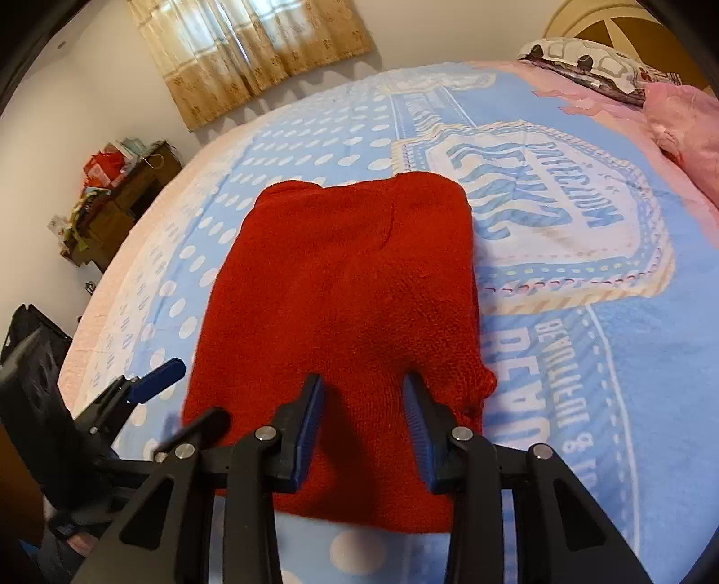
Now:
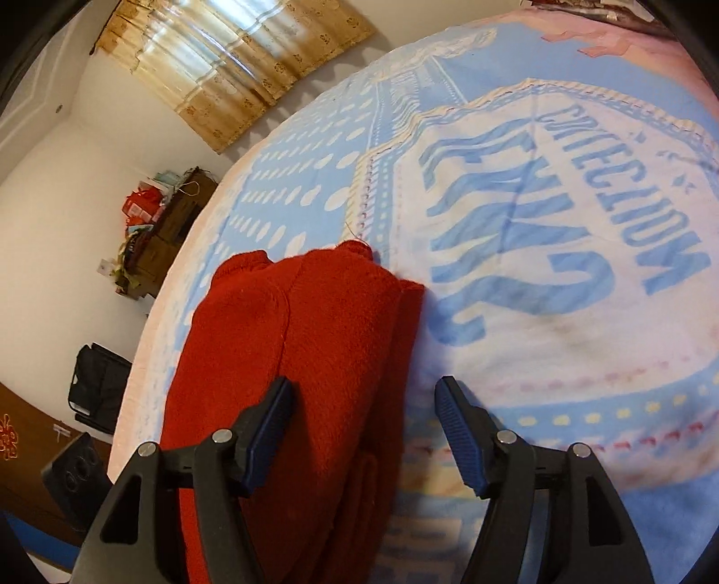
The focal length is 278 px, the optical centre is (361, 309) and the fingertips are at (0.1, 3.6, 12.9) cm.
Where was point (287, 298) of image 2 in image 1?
[391, 198]
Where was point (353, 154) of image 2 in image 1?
[385, 139]
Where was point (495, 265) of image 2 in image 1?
[511, 205]
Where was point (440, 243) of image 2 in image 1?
[471, 196]
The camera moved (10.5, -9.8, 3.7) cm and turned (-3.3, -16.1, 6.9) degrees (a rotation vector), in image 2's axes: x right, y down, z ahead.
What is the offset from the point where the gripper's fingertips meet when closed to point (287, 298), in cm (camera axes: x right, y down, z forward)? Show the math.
In image 1: (391, 198)
Lens distortion: small
Corrected for the turn = (391, 198) rotated by (3.3, 16.1, -6.9) degrees = (460, 163)
Disparity in x = 460 - 287 = 173 px
Pixels from centre = 460 - 361 = 99 px
Depth = (focal length · move right - pixels from centre · move ahead) / disparity = (278 · 10.5 - 99 · 3.7) / 173 = (2919 - 366.3) / 173 = 2552.7 / 173 = 14.8 cm
Right of the camera = (x - centre x) · depth / focal length = (287 - 361) · 14.8 / 278 = -3.9 cm
Down from the camera = (y - centre y) · depth / focal length = (298 - 309) · 14.8 / 278 = -0.6 cm
From the fingertips = (right, down, depth) - fingertips = (-3.9, -0.6, 14.8) - (0.1, 3.6, 12.9) = (-4.0, -4.2, 1.9) cm
If I closed now, would that point be between the fingertips? no
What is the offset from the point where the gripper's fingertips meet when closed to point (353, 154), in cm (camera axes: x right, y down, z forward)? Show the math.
In image 1: (385, 139)
Lens distortion: significant, but it mostly cancels in the depth
Corrected for the turn = (385, 139) rotated by (3.3, 16.1, -6.9) degrees = (446, 99)
Disparity in x = 446 - 353 = 93 px
Pixels from centre = 446 - 361 = 85 px
Depth = (focal length · move right - pixels from centre · move ahead) / disparity = (278 · 10.5 - 85 · 3.7) / 93 = (2919 - 314.5) / 93 = 2604.5 / 93 = 28.0 cm
Right of the camera ≈ -0.9 cm
Down from the camera ≈ -17.7 cm
From the fingertips = (right, down, depth) - fingertips = (-0.9, -17.7, 28.0) - (0.1, 3.6, 12.9) = (-1.0, -21.3, 15.1) cm
If I closed now, would that point be between the fingertips? no
